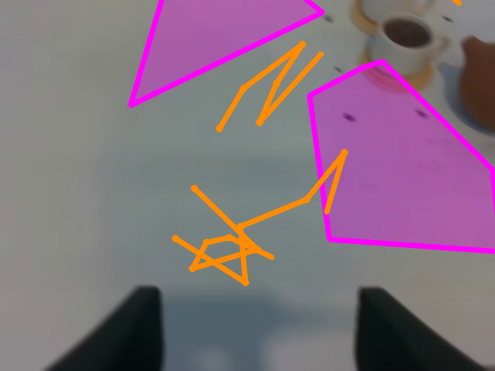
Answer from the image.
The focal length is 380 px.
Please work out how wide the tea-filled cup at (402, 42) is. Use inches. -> 2.2
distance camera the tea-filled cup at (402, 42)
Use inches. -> 14.5
